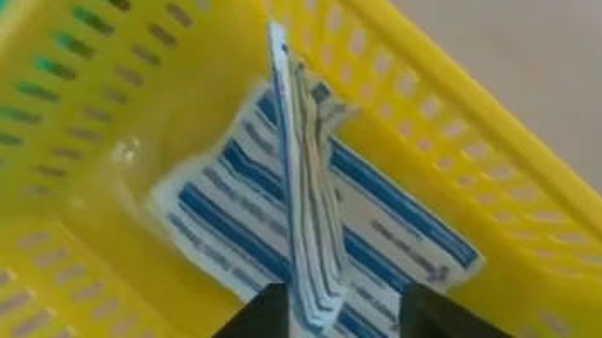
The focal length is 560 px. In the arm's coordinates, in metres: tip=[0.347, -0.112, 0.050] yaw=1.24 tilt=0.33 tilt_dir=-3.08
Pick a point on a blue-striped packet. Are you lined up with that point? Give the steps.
Blue-striped packet: pixel (311, 205)
Spot straight below the gripper: (363, 274)
Gap right in the picture ≈ -0.014 m
Gap up in the picture ≈ 0.019 m
Picture right, in the arm's axes = (cos(yaw), sin(yaw)) = (cos(1.24), sin(1.24)) = (0.325, 0.946)
Picture up, in the arm's axes = (-sin(yaw), cos(yaw)) = (-0.946, 0.325)
Move = gap right × picture right + gap up × picture up = -0.014 × (0.325, 0.946) + 0.019 × (-0.946, 0.325) = (-0.023, -0.007) m
Target = tip + move = (0.347, -0.112) + (-0.023, -0.007) = (0.324, -0.119) m
Length of the move = √((-0.023)² + (-0.007)²) = 0.024 m
Lined up (within 0.02 m)? 0.024 ≥ 0.02, so no
